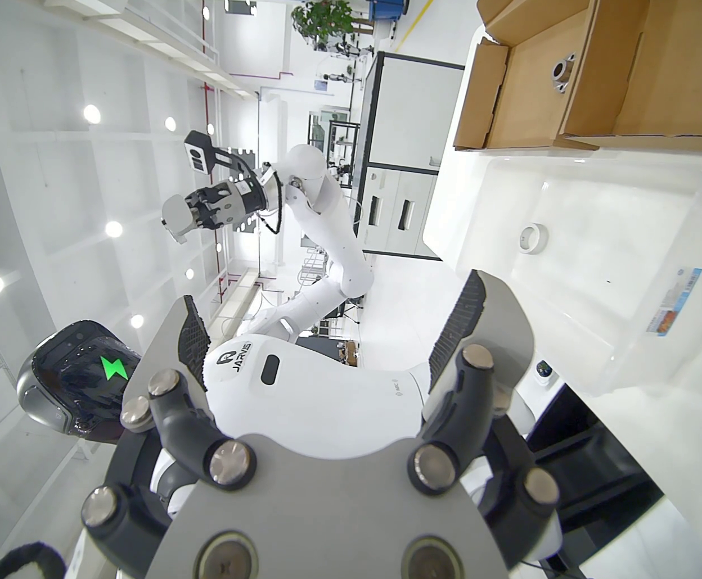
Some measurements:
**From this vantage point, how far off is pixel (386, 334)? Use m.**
4.014m.

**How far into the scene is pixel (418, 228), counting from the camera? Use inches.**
45.8in.

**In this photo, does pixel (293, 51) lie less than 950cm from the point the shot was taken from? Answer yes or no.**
Yes.

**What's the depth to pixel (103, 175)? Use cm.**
335.0cm.

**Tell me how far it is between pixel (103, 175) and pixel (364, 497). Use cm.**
502.4cm.

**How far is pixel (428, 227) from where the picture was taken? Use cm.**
95.2cm.

